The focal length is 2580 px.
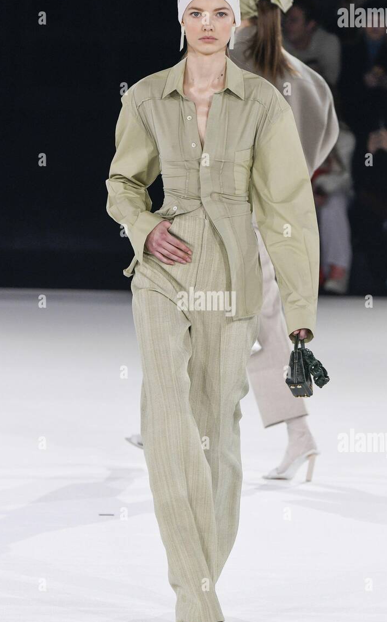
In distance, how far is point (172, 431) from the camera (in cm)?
446

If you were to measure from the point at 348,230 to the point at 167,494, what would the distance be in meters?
13.0

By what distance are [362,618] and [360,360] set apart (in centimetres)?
764

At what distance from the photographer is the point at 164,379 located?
14.7ft

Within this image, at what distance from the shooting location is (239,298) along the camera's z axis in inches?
183

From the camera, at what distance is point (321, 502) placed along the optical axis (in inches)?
270

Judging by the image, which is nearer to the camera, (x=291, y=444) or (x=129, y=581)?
(x=129, y=581)

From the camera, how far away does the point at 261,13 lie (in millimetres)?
7032

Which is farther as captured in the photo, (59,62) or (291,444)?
(59,62)

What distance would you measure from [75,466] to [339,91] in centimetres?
991

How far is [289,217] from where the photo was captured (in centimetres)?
467

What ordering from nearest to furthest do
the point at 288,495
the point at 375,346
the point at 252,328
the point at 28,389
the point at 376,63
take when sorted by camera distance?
1. the point at 252,328
2. the point at 288,495
3. the point at 28,389
4. the point at 375,346
5. the point at 376,63

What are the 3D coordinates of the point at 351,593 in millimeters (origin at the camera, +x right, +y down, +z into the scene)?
(316, 565, 5147)

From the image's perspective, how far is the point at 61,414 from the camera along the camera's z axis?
9336 millimetres

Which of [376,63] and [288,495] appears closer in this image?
[288,495]

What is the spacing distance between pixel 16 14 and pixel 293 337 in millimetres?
13040

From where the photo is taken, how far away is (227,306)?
4633 mm

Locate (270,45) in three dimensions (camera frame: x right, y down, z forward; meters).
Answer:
(0.21, -0.72, 7.00)

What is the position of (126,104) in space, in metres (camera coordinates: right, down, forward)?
(-0.13, -0.38, 4.78)

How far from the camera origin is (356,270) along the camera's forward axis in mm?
17684

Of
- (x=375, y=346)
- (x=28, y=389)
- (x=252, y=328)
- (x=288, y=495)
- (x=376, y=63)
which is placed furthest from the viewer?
(x=376, y=63)

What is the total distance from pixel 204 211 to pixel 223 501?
57cm

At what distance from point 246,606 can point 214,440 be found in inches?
14.4
